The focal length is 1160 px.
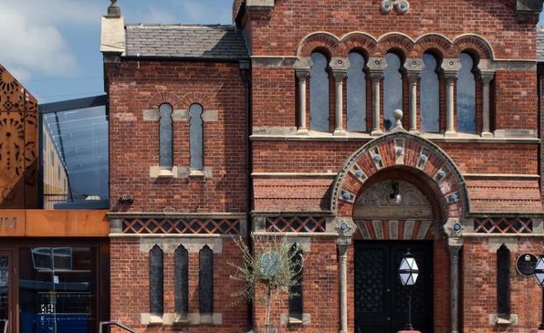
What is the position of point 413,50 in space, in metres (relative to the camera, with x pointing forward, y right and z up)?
(25.54, 3.06, 2.54)

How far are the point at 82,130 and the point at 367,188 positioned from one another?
8.40 metres

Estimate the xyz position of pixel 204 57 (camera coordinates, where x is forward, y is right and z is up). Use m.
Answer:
(25.13, -1.48, 2.37)

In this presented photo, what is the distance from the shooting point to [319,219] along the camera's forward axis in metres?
24.9

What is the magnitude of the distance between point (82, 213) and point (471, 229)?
831 centimetres

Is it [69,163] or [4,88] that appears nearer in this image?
[4,88]

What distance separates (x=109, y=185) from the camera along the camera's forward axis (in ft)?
81.6

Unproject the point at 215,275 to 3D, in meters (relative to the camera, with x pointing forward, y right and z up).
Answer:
(24.99, -1.21, -2.35)

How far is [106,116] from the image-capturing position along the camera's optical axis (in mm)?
29050

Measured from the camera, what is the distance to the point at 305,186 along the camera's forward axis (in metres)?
24.9

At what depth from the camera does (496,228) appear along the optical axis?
83.0 feet

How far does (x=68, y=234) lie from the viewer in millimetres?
24793

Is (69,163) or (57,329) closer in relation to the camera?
(57,329)

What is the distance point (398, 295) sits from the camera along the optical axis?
84.5ft

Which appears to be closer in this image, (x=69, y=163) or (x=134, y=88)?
(x=134, y=88)

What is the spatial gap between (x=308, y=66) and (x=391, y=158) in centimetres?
265

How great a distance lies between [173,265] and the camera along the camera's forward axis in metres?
24.9

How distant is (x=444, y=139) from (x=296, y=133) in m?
3.21

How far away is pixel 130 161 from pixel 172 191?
113 cm

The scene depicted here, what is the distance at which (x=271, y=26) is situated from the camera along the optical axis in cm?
2511

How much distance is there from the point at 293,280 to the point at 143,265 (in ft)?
10.5
